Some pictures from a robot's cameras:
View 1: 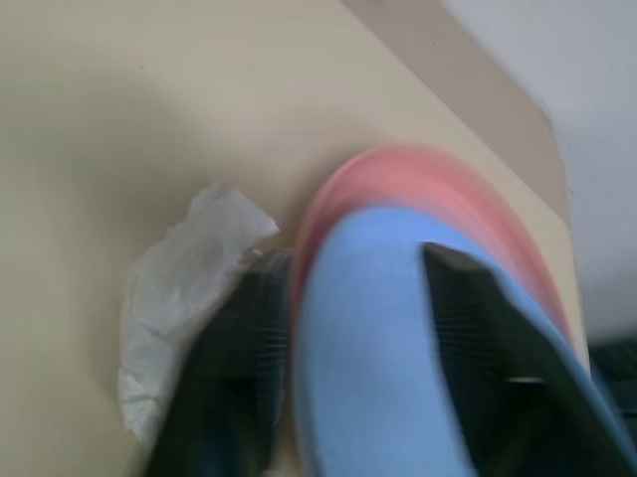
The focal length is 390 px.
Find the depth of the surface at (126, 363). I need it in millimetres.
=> approx. 112 millimeters
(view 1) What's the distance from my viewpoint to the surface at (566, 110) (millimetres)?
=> approx. 541 millimeters
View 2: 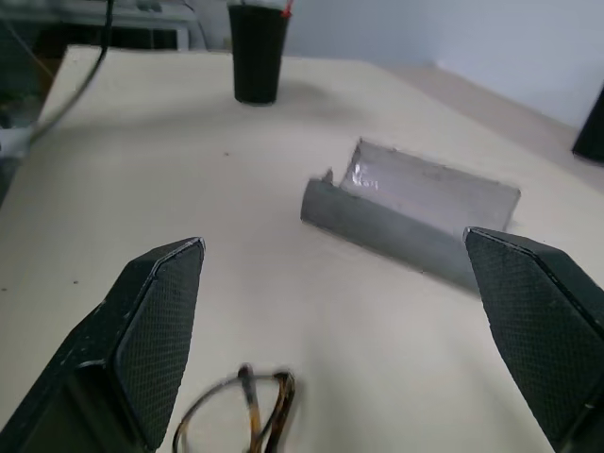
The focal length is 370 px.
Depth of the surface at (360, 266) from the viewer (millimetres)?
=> approx. 265 millimeters
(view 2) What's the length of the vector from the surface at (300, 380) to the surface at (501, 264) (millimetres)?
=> approx. 132 millimeters
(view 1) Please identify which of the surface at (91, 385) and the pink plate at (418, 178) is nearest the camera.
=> the surface at (91, 385)
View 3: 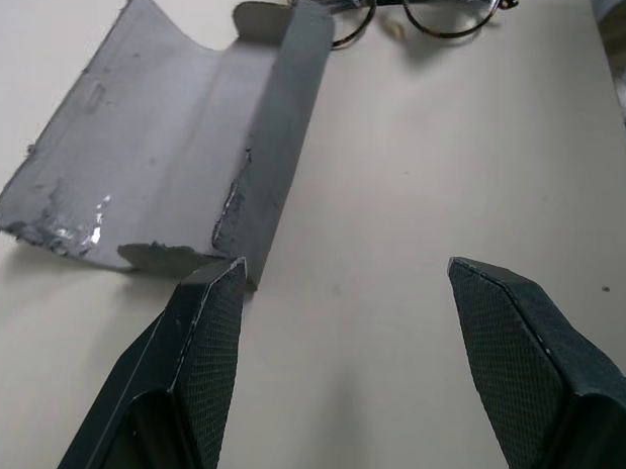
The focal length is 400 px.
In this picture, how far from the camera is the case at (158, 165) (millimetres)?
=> approx. 210 millimeters
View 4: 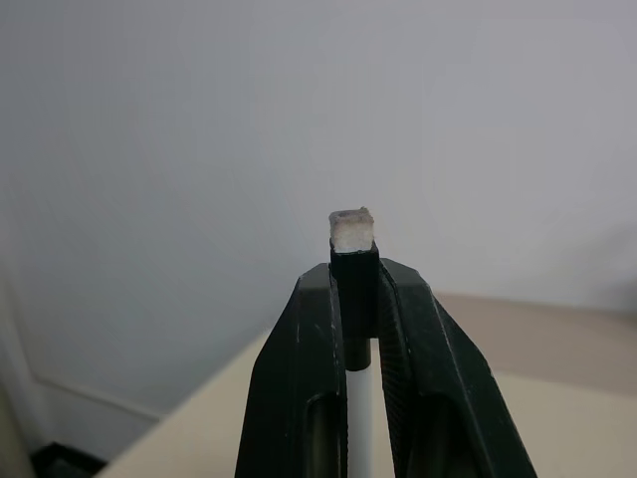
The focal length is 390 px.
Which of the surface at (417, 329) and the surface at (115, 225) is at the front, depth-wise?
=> the surface at (417, 329)
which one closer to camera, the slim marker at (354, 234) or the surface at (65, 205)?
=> the slim marker at (354, 234)
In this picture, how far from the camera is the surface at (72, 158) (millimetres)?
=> approx. 816 millimeters
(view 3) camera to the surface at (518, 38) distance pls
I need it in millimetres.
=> approx. 209 millimeters
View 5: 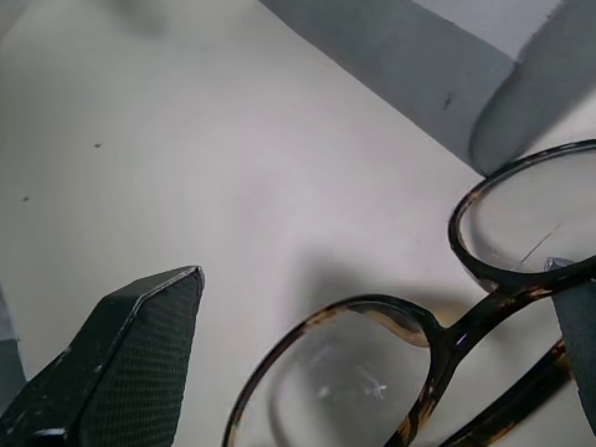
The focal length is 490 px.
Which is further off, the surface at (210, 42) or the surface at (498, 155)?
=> the surface at (210, 42)
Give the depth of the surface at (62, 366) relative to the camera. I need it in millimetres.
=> approx. 64 millimeters
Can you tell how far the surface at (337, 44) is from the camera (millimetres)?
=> approx. 152 millimeters
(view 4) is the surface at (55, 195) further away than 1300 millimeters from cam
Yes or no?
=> no
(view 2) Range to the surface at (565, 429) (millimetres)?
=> approx. 64 millimeters
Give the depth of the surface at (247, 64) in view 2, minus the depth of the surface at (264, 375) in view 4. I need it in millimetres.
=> 407 millimeters
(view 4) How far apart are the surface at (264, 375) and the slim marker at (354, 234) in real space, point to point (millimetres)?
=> approx. 41 millimeters
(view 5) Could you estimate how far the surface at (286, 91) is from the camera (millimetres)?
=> approx. 175 millimeters
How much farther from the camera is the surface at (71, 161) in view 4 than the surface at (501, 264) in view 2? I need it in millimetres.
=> 736 millimeters
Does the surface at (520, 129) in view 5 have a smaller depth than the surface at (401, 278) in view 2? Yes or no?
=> yes
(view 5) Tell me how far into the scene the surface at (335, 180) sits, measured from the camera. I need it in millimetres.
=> approx. 146 millimeters
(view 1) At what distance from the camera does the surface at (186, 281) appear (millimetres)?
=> approx. 114 millimeters
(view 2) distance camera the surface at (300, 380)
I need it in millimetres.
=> approx. 187 millimeters
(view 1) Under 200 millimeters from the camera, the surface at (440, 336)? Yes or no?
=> yes
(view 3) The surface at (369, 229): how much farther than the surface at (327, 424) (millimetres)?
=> approx. 37 millimeters
